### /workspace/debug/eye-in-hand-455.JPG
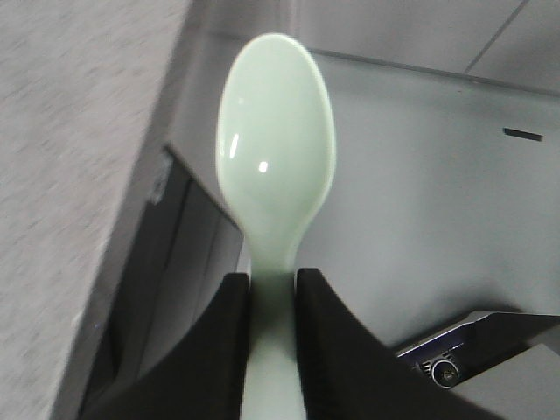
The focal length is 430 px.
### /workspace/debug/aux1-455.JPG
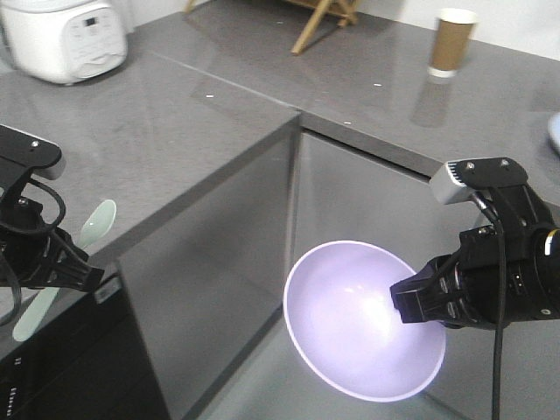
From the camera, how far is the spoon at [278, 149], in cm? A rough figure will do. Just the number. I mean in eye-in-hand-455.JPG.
11
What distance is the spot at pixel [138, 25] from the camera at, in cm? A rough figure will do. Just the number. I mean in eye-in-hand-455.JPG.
31
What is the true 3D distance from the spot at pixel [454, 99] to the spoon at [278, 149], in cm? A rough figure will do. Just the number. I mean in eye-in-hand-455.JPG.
120
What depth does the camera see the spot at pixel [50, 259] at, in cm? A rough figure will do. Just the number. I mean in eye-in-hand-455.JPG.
26
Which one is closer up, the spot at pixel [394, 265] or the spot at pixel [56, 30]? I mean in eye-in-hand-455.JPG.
spot at pixel [56, 30]
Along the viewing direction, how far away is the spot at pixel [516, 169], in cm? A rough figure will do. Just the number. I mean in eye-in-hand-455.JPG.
115
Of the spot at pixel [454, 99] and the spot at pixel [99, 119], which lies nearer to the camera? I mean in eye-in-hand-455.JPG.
spot at pixel [99, 119]
